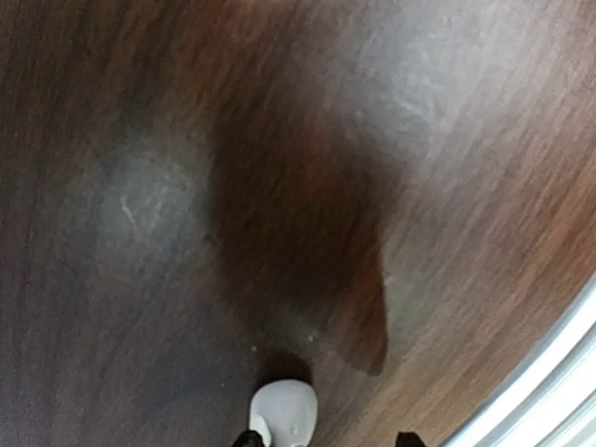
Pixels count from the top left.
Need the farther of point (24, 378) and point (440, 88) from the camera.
point (24, 378)
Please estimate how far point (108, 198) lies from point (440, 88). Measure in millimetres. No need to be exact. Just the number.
65
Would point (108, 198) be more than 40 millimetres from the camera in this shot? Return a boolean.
true
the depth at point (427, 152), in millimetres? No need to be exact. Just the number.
74
